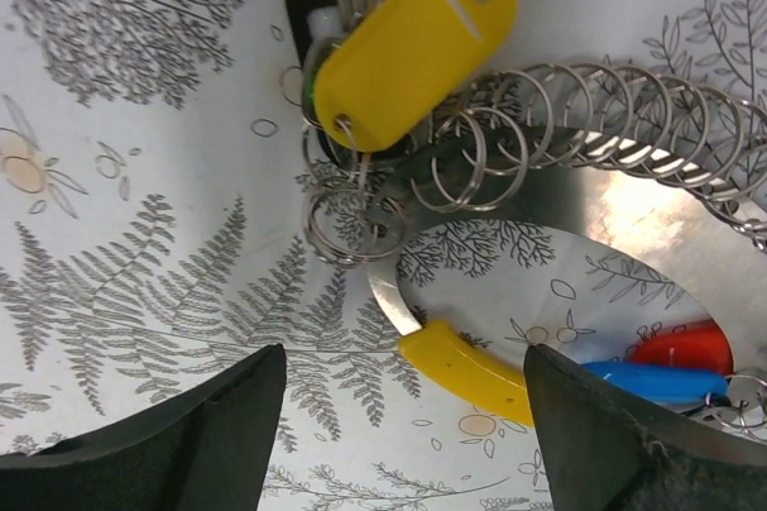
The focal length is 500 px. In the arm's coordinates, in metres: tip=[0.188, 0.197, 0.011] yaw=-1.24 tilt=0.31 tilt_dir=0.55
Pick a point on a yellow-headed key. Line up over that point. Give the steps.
Yellow-headed key: pixel (434, 33)
Where the gripper would land: (407, 348)
Error right in the image ≈ 0.006 m
Error up in the image ≈ 0.087 m
Image right, in the arm's axes = (cos(yaw), sin(yaw)) = (cos(-1.24), sin(-1.24)) = (0.325, -0.946)
Image up, in the arm's axes = (-sin(yaw), cos(yaw)) = (0.946, 0.325)
Move = error right × image right + error up × image up = 0.006 × (0.325, -0.946) + 0.087 × (0.946, 0.325) = (0.084, 0.023) m
New position = tip + move = (0.188, 0.197) + (0.084, 0.023) = (0.272, 0.220) m
Distance to move = √(0.084² + 0.023²) = 0.087 m
Lined up before moving (within 0.02 m)? 0.087 ≥ 0.02, so no
